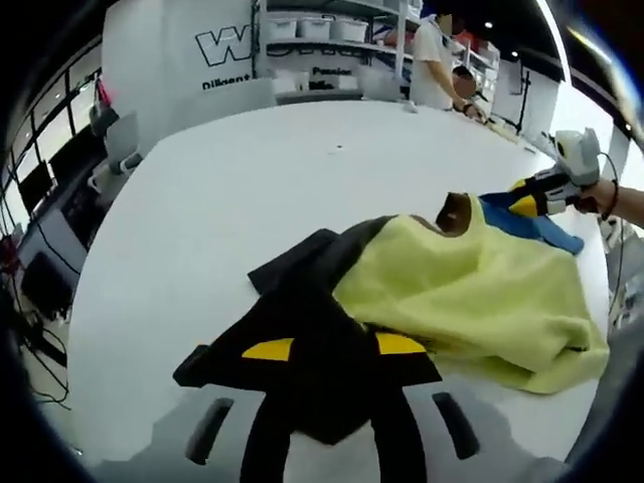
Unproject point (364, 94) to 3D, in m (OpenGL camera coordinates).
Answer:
(0.338, 1.304, -1.540)

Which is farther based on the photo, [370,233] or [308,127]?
[308,127]

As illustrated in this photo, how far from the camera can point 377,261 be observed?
131 millimetres

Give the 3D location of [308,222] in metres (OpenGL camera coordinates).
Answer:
(-0.018, 0.019, -0.215)

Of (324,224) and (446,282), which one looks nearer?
(446,282)

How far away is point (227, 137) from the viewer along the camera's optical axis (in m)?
0.45

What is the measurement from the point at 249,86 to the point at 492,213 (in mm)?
1019

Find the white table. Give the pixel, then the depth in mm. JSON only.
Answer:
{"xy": [202, 202], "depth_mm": 246}

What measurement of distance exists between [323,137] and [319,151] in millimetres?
88

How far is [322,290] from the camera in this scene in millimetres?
112

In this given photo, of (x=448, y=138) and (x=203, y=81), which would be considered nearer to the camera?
(x=448, y=138)

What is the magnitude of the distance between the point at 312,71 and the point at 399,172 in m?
2.58

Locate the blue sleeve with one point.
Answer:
(533, 226)

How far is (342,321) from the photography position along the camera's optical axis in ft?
0.34

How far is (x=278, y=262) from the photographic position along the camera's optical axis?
16.6 centimetres

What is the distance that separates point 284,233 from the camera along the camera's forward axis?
204 millimetres

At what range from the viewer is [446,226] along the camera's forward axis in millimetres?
195

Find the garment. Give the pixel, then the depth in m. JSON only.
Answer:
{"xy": [462, 292], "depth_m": 0.114}

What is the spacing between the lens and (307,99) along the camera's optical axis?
1.75 meters

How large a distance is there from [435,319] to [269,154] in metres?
0.35
